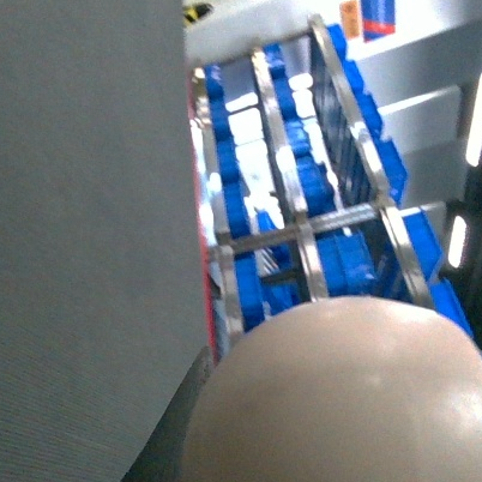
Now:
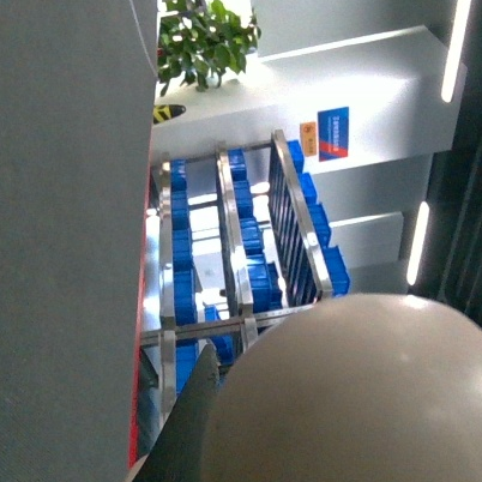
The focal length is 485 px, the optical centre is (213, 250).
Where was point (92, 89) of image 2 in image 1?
[121, 47]
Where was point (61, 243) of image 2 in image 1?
[122, 250]
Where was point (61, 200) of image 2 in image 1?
[113, 201]
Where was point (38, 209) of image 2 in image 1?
[93, 224]
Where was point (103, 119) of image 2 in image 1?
[138, 77]
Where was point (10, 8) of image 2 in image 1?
out of view
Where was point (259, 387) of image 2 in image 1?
on the gripper
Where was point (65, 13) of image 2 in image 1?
out of view
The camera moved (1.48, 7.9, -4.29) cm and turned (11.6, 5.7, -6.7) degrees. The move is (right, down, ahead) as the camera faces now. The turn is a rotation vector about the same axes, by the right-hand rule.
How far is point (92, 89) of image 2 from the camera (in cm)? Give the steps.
In image 1: (121, 47)
Lens distortion: small
With the camera's turn undone = (121, 47) rotated by (-11.6, -5.7, 6.7) degrees = (95, 140)
Parallax in y = 140 − 89 = 51 px
Pixels from centre = 140 − 250 = -110 px
Depth = (focal length × move down − pixels from centre × move ahead) ÷ parallax = (485 × 7.9 − (-110) × (-4.29)) ÷ 51 = (3831.5 − 471.9) ÷ 51 = 3359.6 ÷ 51 = 65.9 cm
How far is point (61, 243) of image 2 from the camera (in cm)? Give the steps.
In image 1: (122, 250)
Lens distortion: small
With the camera's turn undone = (122, 250) rotated by (-11.6, -5.7, 6.7) degrees = (63, 336)
Parallax in y = 336 − 243 = 93 px
Pixels from centre = 336 − 250 = 86 px
Depth = (focal length × move down − pixels from centre × move ahead) ÷ parallax = (485 × 7.9 − 86 × (-4.29)) ÷ 93 = (3831.5 − (-368.94)) ÷ 93 = 4200.44 ÷ 93 = 45.2 cm
